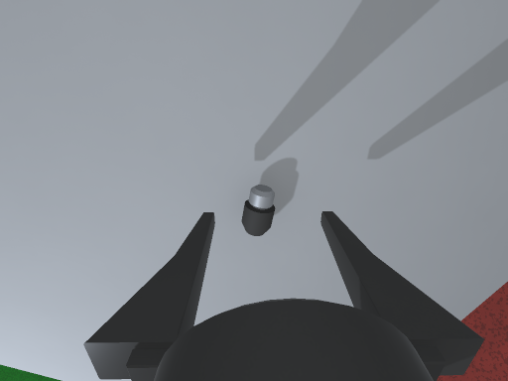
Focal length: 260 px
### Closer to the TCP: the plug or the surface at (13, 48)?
plug

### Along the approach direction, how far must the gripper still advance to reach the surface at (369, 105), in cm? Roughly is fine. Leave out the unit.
3

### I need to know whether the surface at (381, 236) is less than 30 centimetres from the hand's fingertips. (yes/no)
Yes

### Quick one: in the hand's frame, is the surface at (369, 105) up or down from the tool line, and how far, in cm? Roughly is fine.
up by 7

